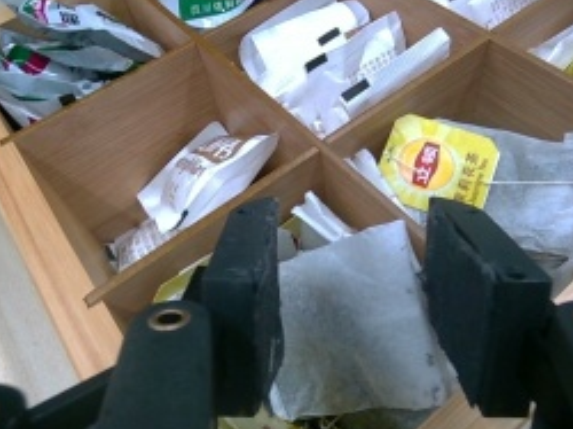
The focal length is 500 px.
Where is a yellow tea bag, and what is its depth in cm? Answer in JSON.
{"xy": [438, 159], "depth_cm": 14.6}
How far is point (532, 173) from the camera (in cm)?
14.2
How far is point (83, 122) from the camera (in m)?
0.17
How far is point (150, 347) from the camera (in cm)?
6.3
